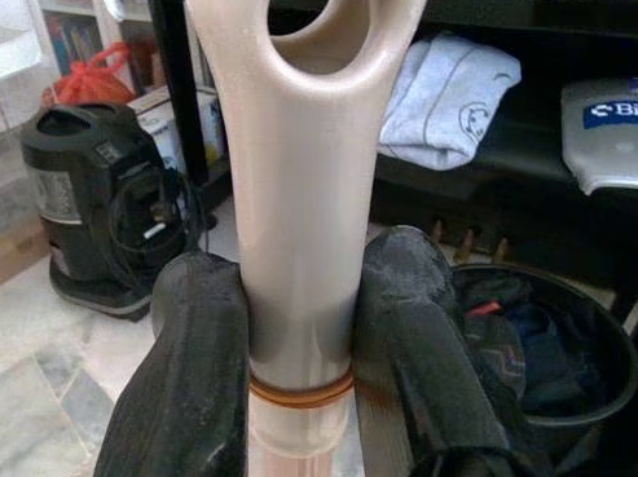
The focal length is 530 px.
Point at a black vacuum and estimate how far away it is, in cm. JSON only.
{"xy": [119, 215], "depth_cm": 99.5}
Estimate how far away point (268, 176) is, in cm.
7.3
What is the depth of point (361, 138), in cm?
7.1
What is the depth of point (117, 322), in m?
1.16
